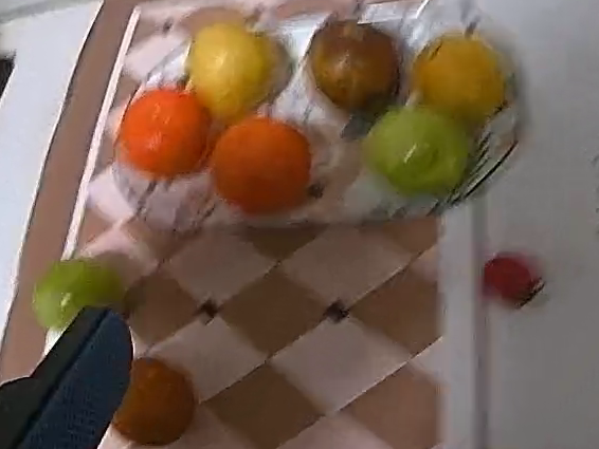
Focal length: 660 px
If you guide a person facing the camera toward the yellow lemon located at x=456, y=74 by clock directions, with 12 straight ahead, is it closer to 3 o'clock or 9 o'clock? 9 o'clock
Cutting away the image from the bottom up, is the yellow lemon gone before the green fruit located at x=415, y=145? no
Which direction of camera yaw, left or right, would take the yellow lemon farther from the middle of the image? left
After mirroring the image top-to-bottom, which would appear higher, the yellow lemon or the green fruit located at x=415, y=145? the green fruit
